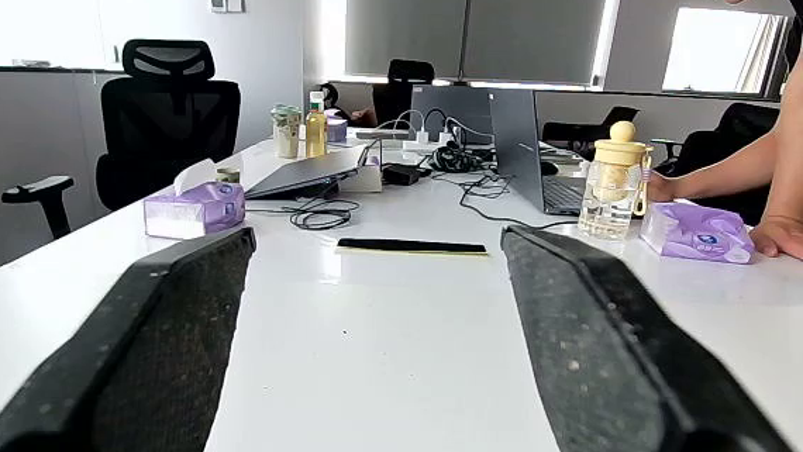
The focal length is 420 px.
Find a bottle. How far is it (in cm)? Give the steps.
Pixel: (616, 182)
Endpoints: (607, 237), (630, 123)
Apparent size = √((630 − 607)² + (237 − 123)²) = 116 px
Actual size ≈ 18.1 cm
Depth = focal length × actual size ÷ apparent size = 420 × 18.1 ÷ 116 = 65.5 cm
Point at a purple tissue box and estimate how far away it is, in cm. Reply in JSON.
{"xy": [682, 231], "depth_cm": 61.9}
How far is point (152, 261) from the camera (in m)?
0.072
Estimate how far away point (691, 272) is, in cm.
58.3
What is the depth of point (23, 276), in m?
0.485
